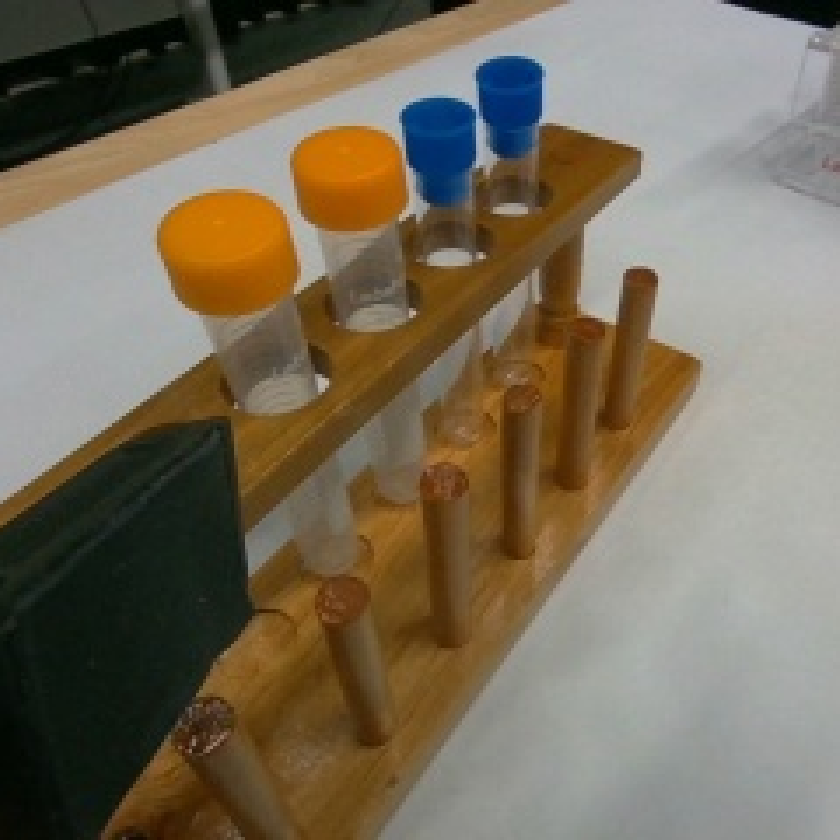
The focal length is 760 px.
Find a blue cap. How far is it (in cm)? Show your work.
Pixel: (439, 120)
Endpoints: (437, 99), (437, 201)
Size in the image = 201 − 99 = 102 px
True size ≈ 2.2 cm
Distance = focal length × true size ÷ size in the image = 760 × 2.2 ÷ 102 = 16.4 cm
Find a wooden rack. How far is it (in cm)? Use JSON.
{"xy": [344, 778], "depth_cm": 16.7}
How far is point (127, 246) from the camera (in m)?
0.339
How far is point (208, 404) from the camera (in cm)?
15.0
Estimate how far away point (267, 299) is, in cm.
12.6
